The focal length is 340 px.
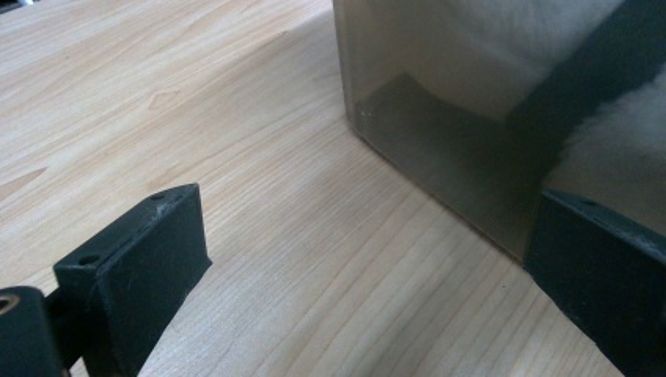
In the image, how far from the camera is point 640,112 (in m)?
0.072

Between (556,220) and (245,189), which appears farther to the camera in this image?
(245,189)

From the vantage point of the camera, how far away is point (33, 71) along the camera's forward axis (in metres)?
0.236

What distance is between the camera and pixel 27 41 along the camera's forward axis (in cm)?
25.6

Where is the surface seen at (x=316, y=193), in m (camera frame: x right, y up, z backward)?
(-0.008, -0.003, -0.171)

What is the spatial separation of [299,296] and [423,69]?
0.327ft

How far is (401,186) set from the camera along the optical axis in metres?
0.172

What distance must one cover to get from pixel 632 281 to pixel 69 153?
0.804ft

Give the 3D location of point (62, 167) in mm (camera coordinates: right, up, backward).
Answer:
(-149, 12, -186)

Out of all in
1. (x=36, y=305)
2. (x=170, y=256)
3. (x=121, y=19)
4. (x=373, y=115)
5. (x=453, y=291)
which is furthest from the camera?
(x=121, y=19)

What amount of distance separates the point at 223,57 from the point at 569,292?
23.7 cm

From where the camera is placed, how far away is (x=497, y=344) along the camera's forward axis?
0.130 meters

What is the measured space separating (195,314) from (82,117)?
0.153 metres

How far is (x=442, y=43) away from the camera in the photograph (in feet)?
0.321

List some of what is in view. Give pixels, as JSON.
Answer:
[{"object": "clear container", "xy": [439, 142]}]

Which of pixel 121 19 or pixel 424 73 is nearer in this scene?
pixel 424 73

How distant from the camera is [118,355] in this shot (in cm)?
6.3

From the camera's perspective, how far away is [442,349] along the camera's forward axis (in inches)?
5.09
